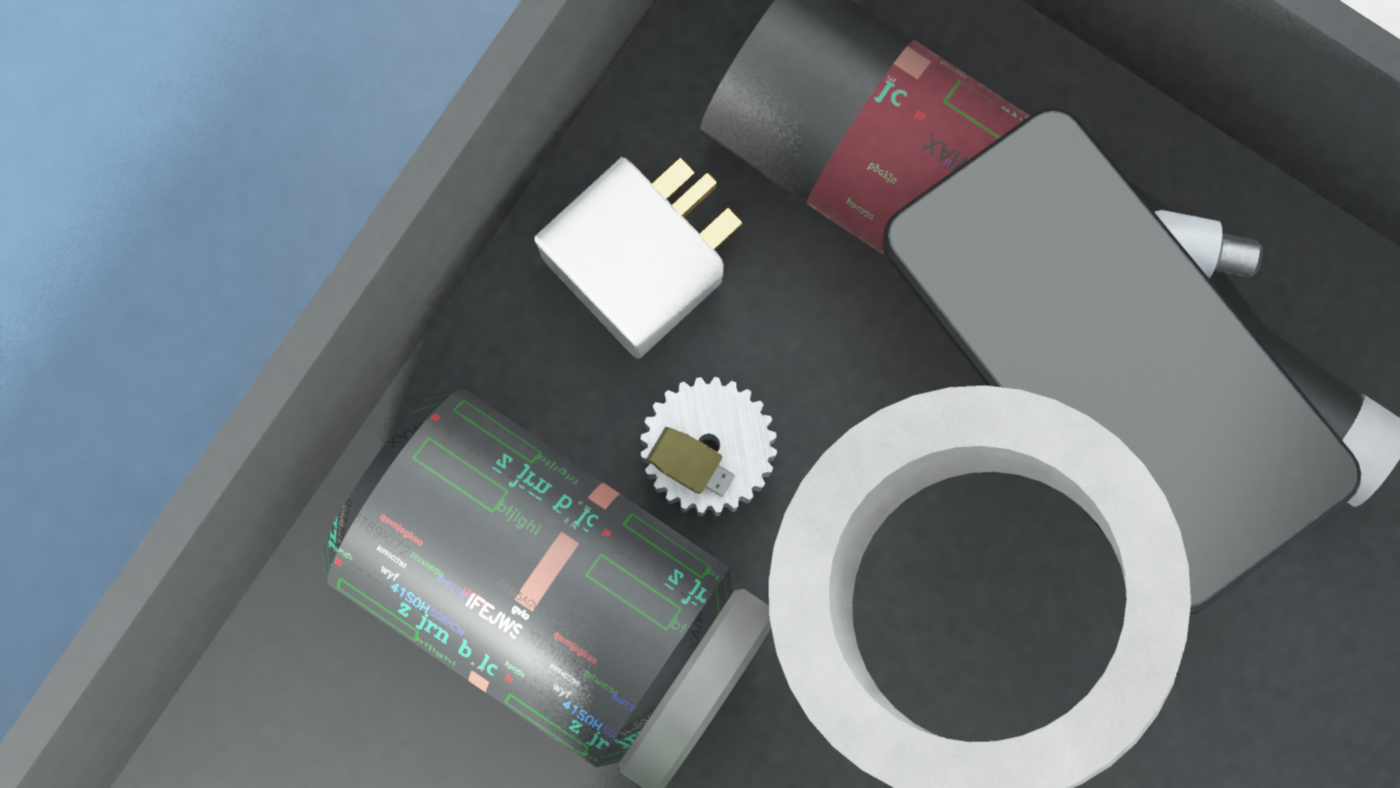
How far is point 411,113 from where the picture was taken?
72.9cm

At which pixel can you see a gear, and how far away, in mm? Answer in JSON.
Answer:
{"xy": [721, 426], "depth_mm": 694}

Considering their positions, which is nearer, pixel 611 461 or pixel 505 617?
pixel 505 617

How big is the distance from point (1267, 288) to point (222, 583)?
341 mm

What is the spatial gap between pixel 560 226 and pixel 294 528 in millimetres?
131

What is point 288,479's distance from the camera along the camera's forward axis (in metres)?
0.662

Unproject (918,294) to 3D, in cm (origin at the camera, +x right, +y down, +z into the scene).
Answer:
(6.2, -2.8, 64.0)

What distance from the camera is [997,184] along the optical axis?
2.111ft

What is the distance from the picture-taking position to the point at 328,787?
0.701 m

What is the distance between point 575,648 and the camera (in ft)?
2.090

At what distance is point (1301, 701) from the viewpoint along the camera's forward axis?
70.6 centimetres

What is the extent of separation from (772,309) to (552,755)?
158 millimetres

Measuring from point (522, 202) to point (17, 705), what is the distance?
22.5 centimetres

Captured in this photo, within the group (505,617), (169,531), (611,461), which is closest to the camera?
(169,531)

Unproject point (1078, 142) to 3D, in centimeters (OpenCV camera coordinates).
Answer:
(10.9, -7.2, 64.5)

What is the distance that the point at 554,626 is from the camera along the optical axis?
2.091 ft

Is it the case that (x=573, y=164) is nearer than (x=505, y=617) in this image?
No

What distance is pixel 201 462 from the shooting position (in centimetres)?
59.5
